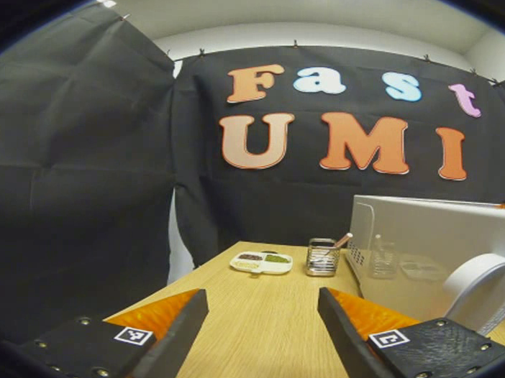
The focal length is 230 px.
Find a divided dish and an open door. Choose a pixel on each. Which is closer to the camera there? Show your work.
Divided dish: pixel (262, 261), depth ≈ 62.3 cm
Open door: pixel (431, 242), depth ≈ 21.3 cm
Compare the depths: 21.3 < 62.3
Closer to the camera: open door
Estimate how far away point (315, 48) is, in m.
0.915
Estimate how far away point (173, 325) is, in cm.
9.9
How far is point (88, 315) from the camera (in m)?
0.568
